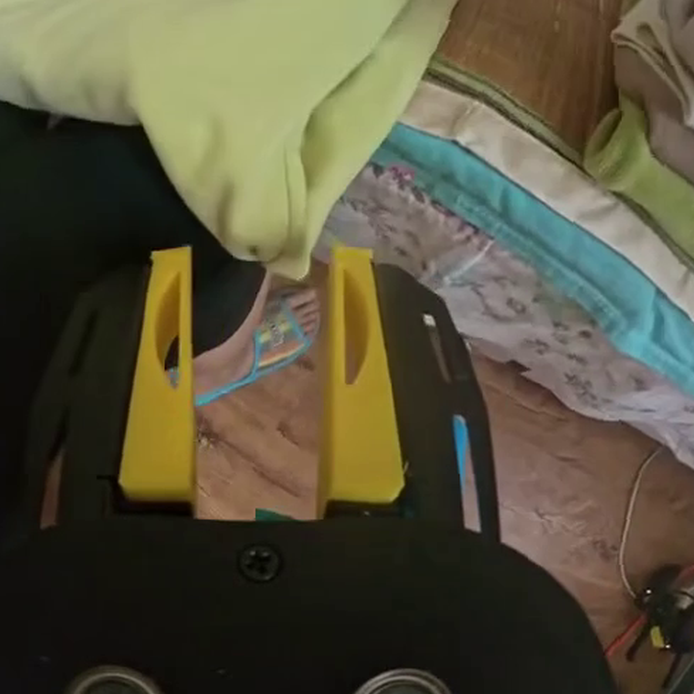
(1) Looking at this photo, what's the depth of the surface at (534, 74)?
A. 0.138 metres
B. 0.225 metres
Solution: B
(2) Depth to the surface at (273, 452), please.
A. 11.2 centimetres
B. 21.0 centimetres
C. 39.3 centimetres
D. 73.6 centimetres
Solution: D
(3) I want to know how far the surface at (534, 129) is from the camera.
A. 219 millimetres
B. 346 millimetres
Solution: A
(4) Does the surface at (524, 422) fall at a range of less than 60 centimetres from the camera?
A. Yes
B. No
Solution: B
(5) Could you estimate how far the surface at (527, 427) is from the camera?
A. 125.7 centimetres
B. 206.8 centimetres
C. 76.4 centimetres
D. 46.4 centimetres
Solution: C
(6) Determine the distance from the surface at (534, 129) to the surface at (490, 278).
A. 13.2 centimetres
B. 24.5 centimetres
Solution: A
